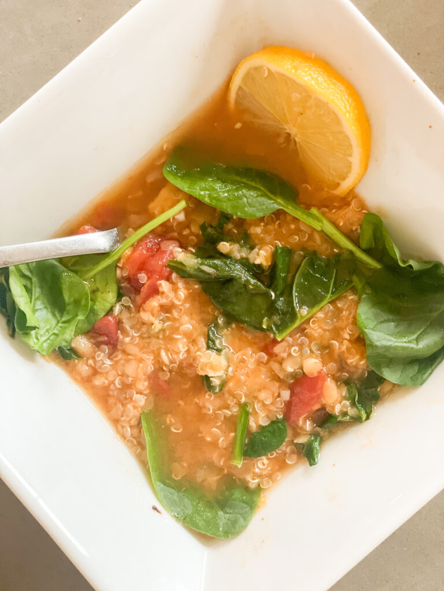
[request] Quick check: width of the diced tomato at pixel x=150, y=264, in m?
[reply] Around 0.015 m.
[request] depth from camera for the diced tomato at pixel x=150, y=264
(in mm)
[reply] Around 248 mm.
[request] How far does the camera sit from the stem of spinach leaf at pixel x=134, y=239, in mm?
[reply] Around 246 mm.
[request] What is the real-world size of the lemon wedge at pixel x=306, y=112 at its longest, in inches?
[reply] Around 2.0 in.
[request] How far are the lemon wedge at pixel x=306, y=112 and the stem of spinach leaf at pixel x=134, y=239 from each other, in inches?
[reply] Around 2.7 in.
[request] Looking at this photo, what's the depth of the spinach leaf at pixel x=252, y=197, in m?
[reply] Around 0.244 m.
